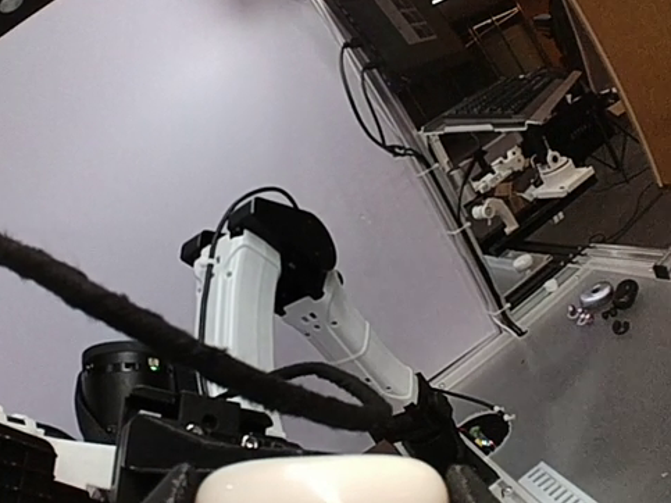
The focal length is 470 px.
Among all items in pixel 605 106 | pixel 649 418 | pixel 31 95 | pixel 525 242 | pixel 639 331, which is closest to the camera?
pixel 649 418

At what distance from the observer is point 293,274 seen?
0.434 m

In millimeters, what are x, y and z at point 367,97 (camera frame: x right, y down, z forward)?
(54, -253, 744)

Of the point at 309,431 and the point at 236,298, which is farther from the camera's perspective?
the point at 309,431

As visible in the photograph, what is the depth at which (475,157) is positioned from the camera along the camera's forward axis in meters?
0.779

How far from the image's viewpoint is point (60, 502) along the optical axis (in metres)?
0.120

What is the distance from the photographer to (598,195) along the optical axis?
2994mm

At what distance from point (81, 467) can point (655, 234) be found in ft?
8.604

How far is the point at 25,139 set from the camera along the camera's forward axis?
0.641 metres

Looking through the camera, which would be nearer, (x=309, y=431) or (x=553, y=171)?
(x=309, y=431)

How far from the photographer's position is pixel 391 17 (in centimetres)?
66.0

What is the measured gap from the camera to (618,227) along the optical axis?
2387 millimetres

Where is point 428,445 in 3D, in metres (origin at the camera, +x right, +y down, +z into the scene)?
(0.119, 0.244, 0.550)

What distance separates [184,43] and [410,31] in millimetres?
366

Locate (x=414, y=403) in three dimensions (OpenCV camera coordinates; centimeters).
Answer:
(9.3, 17.6, 51.9)

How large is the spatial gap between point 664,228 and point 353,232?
2.126 m

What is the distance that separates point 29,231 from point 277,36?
1.713 feet

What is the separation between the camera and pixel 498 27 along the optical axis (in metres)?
3.839

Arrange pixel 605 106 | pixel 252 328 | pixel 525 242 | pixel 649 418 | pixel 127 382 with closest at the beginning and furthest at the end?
pixel 127 382
pixel 252 328
pixel 649 418
pixel 525 242
pixel 605 106

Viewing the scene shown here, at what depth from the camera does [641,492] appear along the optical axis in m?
0.362

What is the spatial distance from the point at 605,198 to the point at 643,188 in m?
0.309

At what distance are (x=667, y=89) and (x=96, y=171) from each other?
277.5 centimetres

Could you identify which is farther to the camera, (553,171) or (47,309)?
(553,171)
